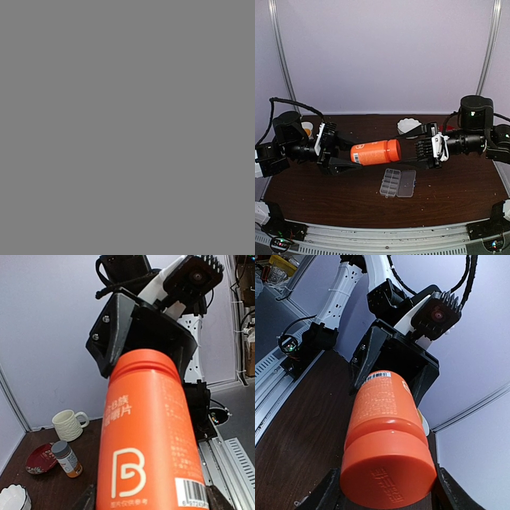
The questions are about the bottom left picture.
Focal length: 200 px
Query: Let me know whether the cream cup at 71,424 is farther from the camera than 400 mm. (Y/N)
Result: Y
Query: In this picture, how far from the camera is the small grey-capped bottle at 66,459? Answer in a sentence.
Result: By my estimate, the small grey-capped bottle at 66,459 is 499 mm from the camera.
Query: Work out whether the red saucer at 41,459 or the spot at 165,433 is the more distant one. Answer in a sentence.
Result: Looking at the red saucer at 41,459 and the spot at 165,433, the one further back is the red saucer at 41,459.
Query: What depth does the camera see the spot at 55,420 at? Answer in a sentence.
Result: From the lens, the spot at 55,420 is about 712 mm away.
